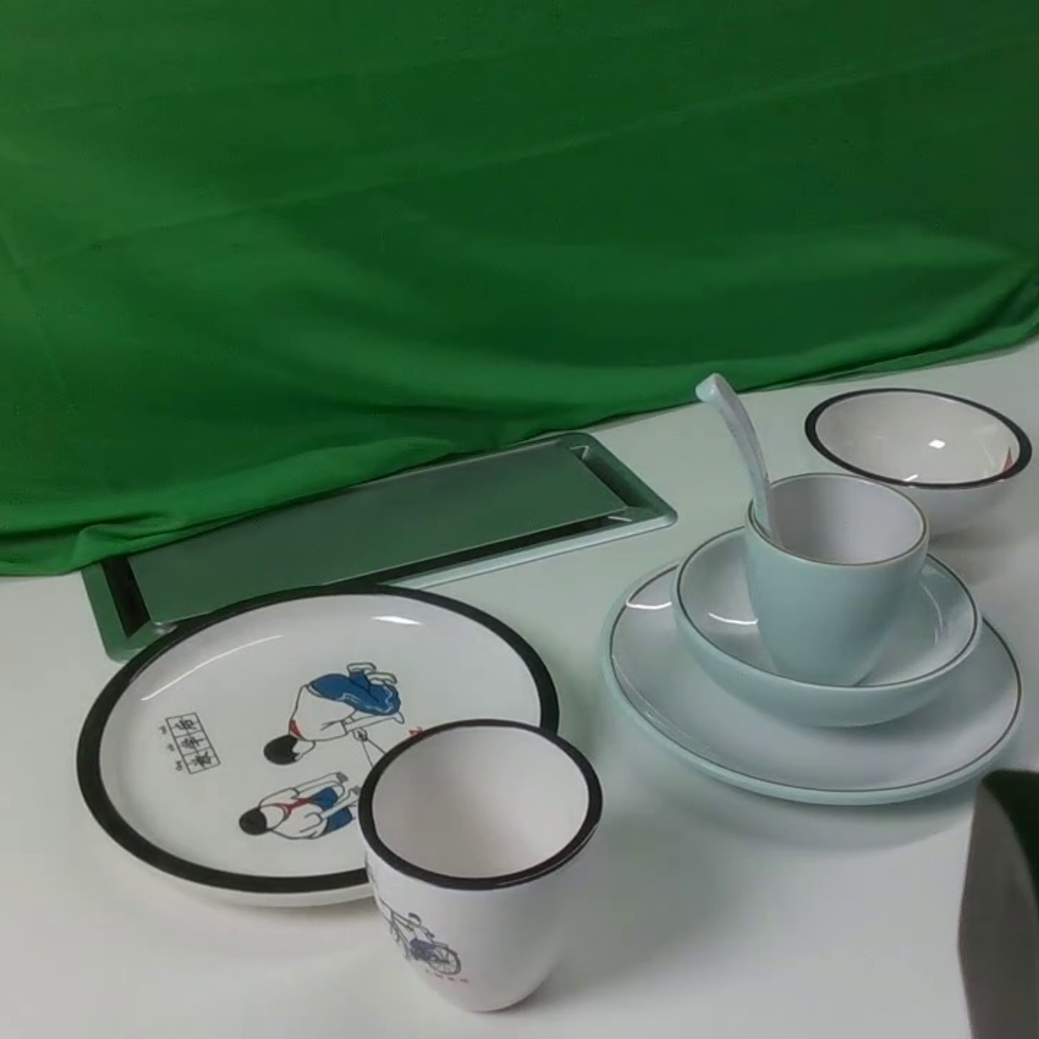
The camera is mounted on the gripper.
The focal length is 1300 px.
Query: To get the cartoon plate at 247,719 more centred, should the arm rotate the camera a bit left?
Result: yes
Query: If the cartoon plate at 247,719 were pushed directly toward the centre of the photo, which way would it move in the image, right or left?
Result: right
